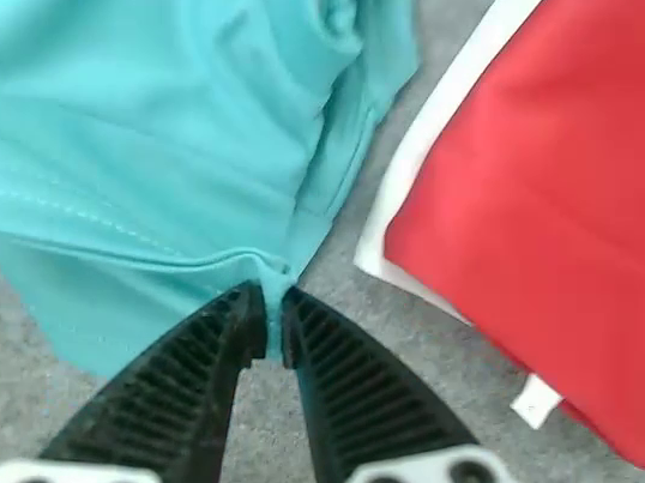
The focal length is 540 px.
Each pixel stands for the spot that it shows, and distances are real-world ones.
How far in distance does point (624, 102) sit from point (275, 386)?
0.16 meters

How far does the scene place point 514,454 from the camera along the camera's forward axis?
0.25 meters

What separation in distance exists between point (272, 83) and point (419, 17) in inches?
2.32

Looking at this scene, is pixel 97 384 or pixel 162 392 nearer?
pixel 162 392

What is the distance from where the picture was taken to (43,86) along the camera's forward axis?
17.1 cm

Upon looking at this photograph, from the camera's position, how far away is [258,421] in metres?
0.23

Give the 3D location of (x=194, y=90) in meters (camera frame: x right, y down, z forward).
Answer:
(-0.042, -0.050, 0.178)

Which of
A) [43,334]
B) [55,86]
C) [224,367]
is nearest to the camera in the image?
[224,367]

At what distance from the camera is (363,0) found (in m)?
0.18

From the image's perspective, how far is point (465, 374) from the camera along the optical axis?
23.6cm

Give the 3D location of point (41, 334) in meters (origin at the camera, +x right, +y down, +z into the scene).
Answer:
(-0.104, 0.035, 0.200)

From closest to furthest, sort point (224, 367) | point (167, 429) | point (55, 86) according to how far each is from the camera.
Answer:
point (167, 429) < point (224, 367) < point (55, 86)

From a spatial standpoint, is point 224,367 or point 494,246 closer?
point 224,367

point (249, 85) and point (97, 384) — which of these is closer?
point (249, 85)

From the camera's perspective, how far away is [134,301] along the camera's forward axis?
0.624 feet

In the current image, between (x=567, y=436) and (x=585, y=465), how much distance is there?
0.02 meters

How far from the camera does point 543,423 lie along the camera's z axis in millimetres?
249

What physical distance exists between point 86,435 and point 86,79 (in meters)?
0.13

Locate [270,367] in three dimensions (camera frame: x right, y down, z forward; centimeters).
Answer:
(-2.1, 5.1, 22.0)

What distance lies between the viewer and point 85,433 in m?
0.09

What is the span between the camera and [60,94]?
6.75 inches
